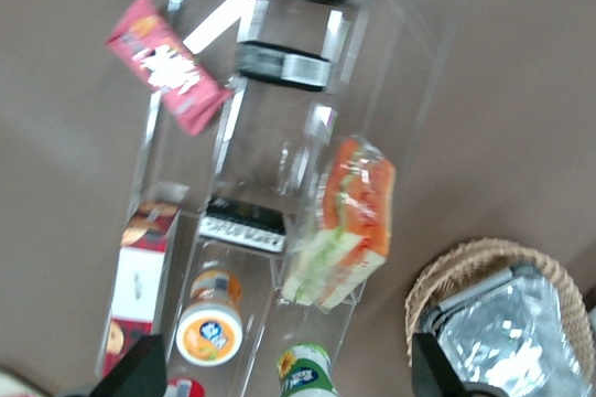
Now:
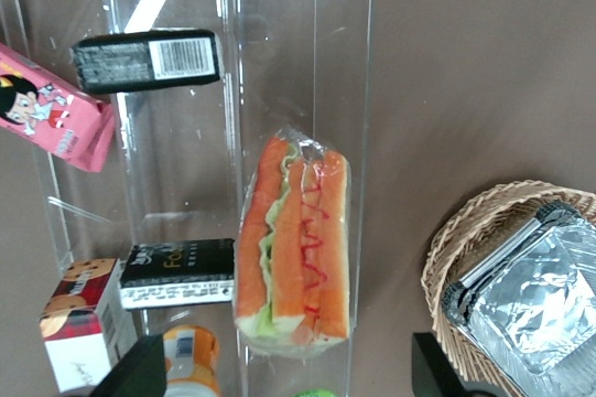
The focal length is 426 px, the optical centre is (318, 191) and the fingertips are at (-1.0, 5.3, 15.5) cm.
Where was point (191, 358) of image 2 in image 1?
[225, 292]
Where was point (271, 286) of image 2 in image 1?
[343, 218]
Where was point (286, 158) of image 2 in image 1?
[355, 153]
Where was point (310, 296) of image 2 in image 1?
[366, 230]
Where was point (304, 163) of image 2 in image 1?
[367, 160]
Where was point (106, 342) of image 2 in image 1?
[163, 263]
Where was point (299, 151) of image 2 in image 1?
[364, 152]
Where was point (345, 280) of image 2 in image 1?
[387, 228]
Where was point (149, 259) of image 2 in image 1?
[225, 204]
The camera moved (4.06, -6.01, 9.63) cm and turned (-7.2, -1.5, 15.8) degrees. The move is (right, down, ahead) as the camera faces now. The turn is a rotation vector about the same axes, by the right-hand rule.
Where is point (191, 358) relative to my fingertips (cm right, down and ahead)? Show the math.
In image 1: (225, 292)
Lens distortion: small
Without the rotation = (225, 292) rotated by (7.2, 1.5, -15.8) degrees = (261, 256)
Shift in y = 256 - 358 = -102 px
Pixels from centre = 256 - 191 = 65 px
Depth = (focal length × move down - pixels from centre × move ahead) / shift = (426 × (-6.01) - 65 × 9.63) / (-102) = (-2560.26 - 625.95) / (-102) = -3186.21 / (-102) = 31.2 cm
Right of the camera ≈ -9.5 cm
Down from the camera ≈ 12.4 cm
Offset = (right, down, depth) - fingertips = (-9.5, 12.4, 31.2) - (-1.0, 5.3, 15.5) = (-8.5, 7.1, 15.7) cm
Would closing now pinch that exact spot? no
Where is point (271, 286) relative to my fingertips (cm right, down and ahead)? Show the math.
In image 1: (343, 218)
Lens distortion: small
Without the rotation = (343, 218) rotated by (7.2, 1.5, -15.8) degrees = (353, 156)
Shift in y = 156 - 286 = -130 px
Pixels from centre = 156 - 191 = -35 px
Depth = (focal length × move down - pixels from centre × move ahead) / shift = (426 × (-6.01) - (-35) × 9.63) / (-130) = (-2560.26 - (-337.05)) / (-130) = -2223.21 / (-130) = 17.1 cm
Right of the camera = (x - centre x) × depth / focal length = (271 - 318) × 17.1 / 426 = -1.9 cm
Down from the camera = (y - centre y) × depth / focal length = (286 - 191) × 17.1 / 426 = 3.8 cm
Offset = (right, down, depth) - fingertips = (-1.9, 3.8, 17.1) - (-1.0, 5.3, 15.5) = (-0.9, -1.5, 1.6) cm
Would closing now pinch that exact spot? no
